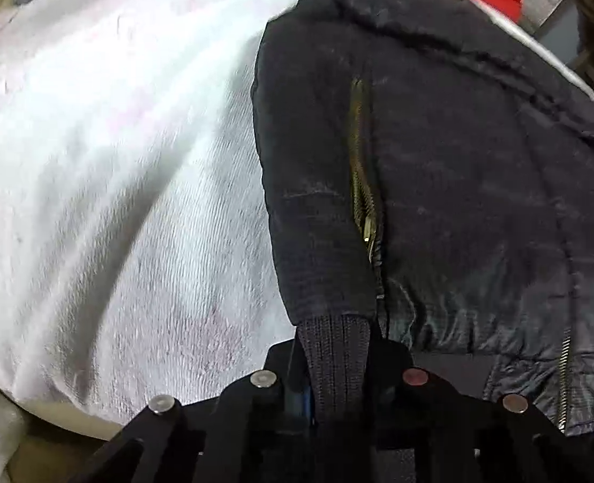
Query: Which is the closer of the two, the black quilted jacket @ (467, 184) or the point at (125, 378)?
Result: the point at (125, 378)
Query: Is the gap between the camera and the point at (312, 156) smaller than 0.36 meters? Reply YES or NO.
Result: YES
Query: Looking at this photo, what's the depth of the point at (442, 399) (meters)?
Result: approx. 0.070 meters
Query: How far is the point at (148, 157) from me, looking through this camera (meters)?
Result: approx. 0.171 meters
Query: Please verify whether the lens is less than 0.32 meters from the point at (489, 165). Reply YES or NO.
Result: YES
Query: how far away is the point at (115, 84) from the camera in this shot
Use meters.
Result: approx. 0.189 meters
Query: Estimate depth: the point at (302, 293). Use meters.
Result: approx. 0.109 meters
